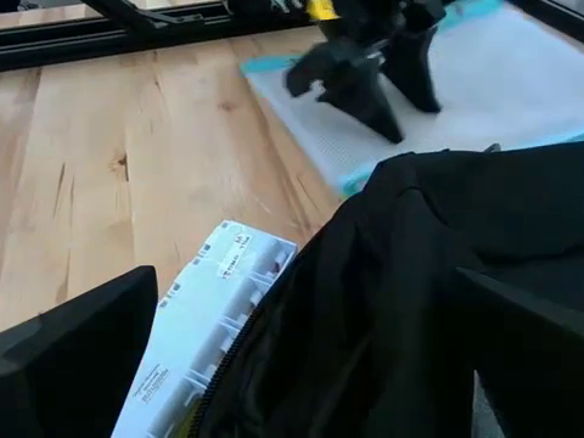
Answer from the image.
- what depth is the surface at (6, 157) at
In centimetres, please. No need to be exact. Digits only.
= 33
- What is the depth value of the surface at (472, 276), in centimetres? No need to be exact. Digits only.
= 10
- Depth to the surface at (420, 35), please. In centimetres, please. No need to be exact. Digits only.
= 36
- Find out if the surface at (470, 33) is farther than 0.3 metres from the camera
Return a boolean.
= True
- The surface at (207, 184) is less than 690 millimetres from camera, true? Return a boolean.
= True
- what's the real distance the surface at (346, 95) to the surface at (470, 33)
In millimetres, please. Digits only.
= 273
